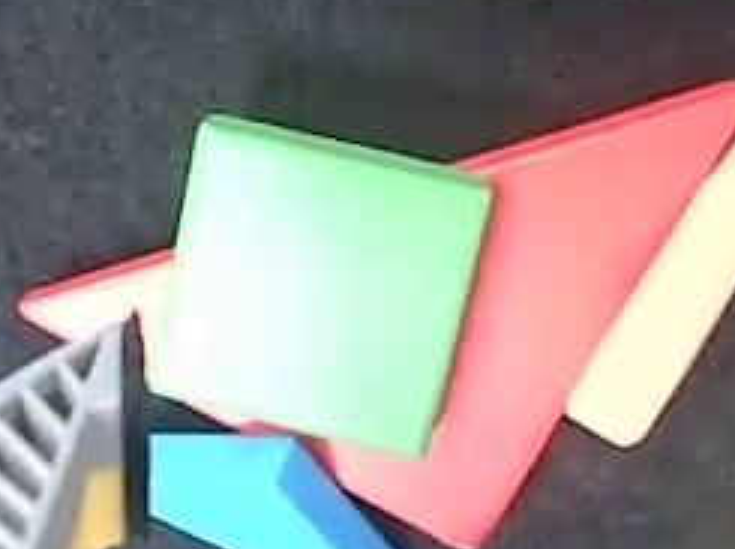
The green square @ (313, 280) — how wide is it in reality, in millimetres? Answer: roughly 34 mm
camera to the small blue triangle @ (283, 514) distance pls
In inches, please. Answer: roughly 7 in
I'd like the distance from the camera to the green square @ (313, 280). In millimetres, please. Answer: roughly 158 mm
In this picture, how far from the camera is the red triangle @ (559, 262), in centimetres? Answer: roughly 16 cm
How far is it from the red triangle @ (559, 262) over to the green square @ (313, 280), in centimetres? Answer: roughly 3 cm
